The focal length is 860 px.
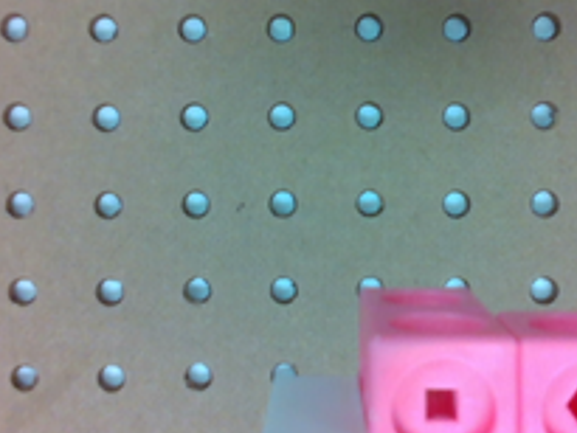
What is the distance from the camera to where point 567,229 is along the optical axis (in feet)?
0.80

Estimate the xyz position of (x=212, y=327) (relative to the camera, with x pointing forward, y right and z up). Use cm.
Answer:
(25.5, -2.2, -3.2)

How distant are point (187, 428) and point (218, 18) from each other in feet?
0.39

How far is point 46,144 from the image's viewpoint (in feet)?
0.83

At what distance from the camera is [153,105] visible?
9.82 inches

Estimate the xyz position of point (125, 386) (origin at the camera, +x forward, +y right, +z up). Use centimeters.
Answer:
(25.8, -4.7, -4.9)

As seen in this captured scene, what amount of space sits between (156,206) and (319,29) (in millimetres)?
69

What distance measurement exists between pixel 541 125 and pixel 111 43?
0.13 m

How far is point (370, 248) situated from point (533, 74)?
0.224 ft

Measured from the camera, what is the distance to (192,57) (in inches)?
9.73

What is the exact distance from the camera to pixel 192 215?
9.97 inches

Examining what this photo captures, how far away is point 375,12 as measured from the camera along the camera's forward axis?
0.24 meters

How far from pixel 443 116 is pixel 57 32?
11.2 cm

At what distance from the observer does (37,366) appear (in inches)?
10.22

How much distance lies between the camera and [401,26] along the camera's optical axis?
24.2cm

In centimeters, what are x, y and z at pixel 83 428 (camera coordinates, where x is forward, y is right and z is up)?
(26.0, -5.9, -6.2)

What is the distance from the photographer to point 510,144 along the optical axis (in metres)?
0.24

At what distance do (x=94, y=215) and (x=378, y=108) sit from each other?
88 millimetres
